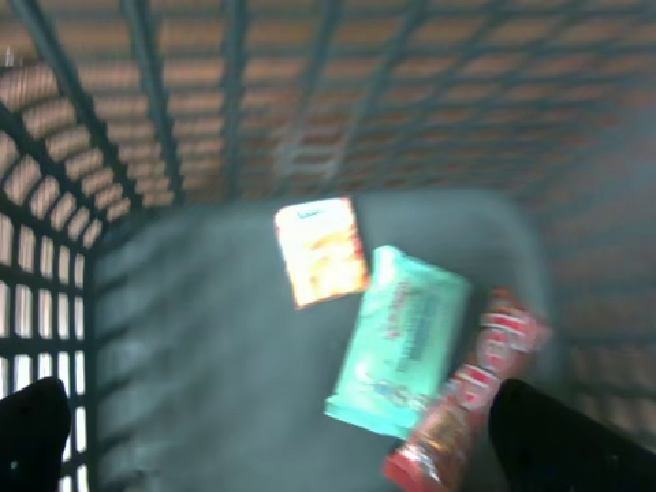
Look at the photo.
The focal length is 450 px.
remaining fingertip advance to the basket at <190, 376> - 0.17 m
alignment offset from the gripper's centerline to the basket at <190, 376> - left 0.06 m and down 0.15 m
